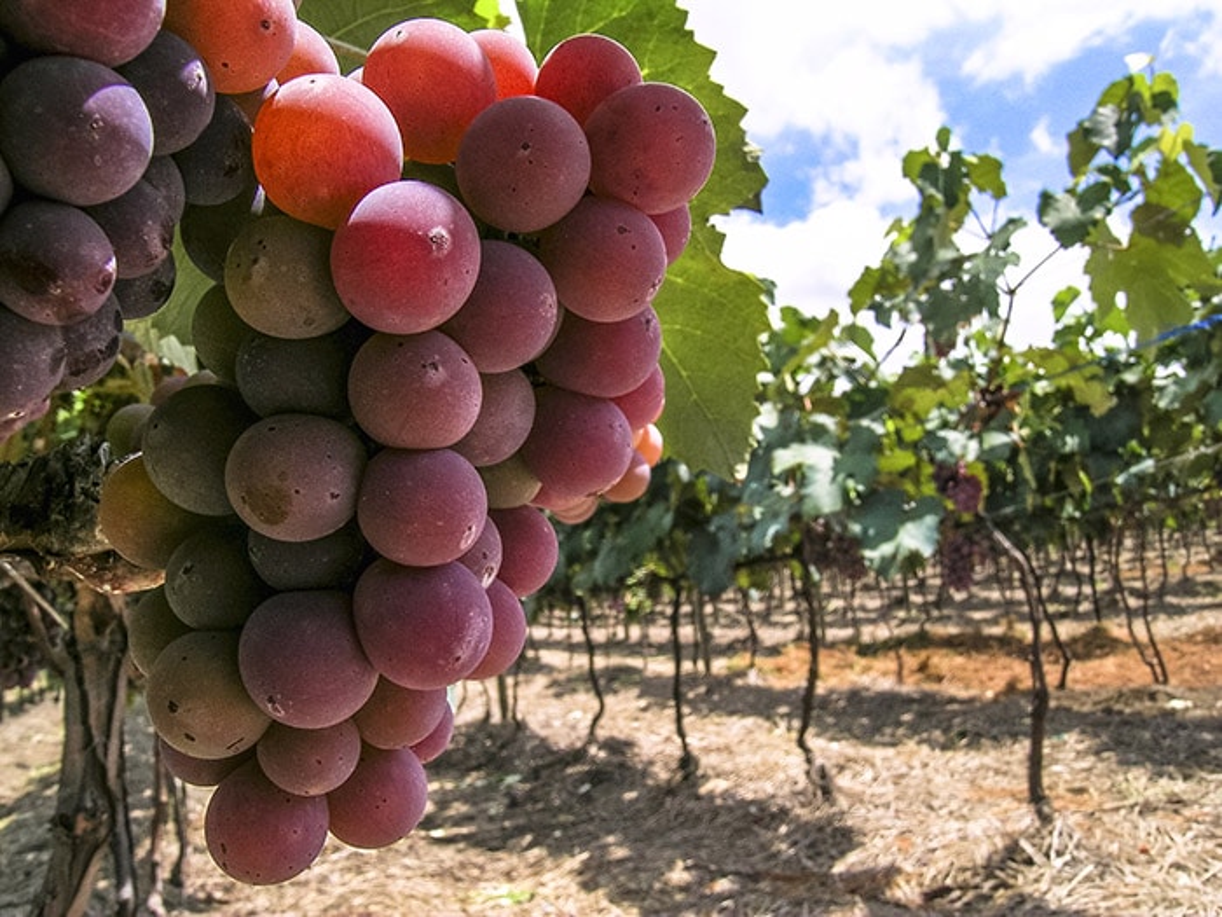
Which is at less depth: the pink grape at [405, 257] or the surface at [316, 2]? I'd say the pink grape at [405, 257].
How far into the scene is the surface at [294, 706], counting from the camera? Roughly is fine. Looks like 205 mm.
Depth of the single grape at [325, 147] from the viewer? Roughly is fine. I'd say 205 mm.
